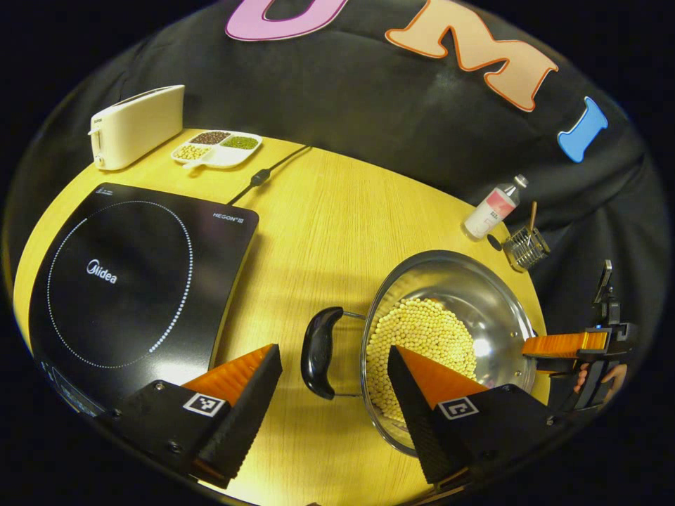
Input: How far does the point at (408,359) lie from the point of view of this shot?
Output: Maybe 120 millimeters.
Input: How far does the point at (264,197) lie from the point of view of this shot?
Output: Maybe 310 millimeters.
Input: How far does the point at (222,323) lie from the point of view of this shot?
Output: Maybe 154 millimeters.
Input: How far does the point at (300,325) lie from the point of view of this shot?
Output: Maybe 211 millimeters.
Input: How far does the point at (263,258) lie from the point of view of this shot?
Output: Maybe 245 millimeters.
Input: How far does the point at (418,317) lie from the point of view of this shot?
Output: Maybe 246 millimeters.
